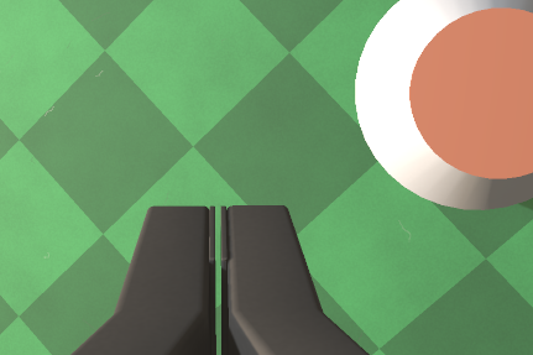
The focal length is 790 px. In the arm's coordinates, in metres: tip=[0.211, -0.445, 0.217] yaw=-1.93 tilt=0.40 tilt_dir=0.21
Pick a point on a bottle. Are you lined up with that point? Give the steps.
Bottle: pixel (480, 90)
Spot straight below the gripper: (321, 163)
Offset right in the image ≈ 0.040 m
Offset up in the image ≈ 0.027 m
Image right, in the arm's axes = (cos(yaw), sin(yaw)) = (cos(-1.93), sin(-1.93)) = (-0.352, -0.936)
Image up, in the arm's axes = (-sin(yaw), cos(yaw)) = (0.936, -0.352)
Move = offset right · image right + offset up · image up = 0.040 · (-0.352, -0.936) + 0.027 · (0.936, -0.352) = (0.011, -0.047) m
New position = tip + move = (0.211, -0.445) + (0.011, -0.047) = (0.222, -0.492) m
Length of the move = √(0.011² + (-0.047)²) = 0.048 m
Lined up (within 0.02 m)? 0.048 ≥ 0.02, so no
